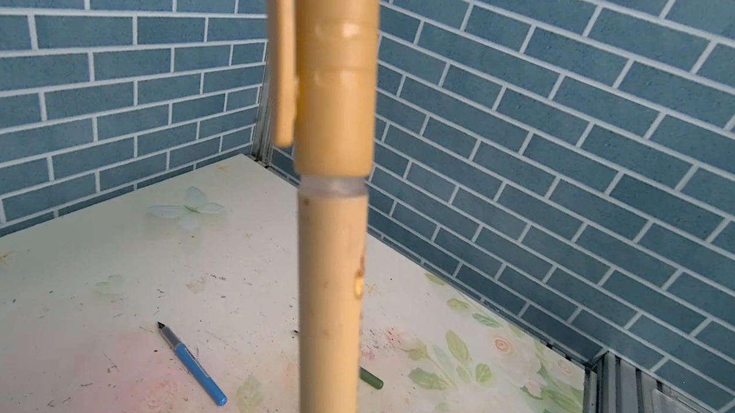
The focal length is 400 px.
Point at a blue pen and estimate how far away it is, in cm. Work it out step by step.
Pixel: (191, 364)
Edge pixels: (158, 322), (224, 405)
Apparent size = √((224 − 158)² + (405 − 322)²) = 106 px
True size ≈ 12.1 cm
Depth = focal length × true size / apparent size = 400 × 12.1 / 106 = 45.7 cm
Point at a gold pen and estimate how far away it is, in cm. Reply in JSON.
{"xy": [301, 34], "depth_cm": 5.7}
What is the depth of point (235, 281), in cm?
55.1
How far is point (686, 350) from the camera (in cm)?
57.8
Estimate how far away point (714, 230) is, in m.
0.514
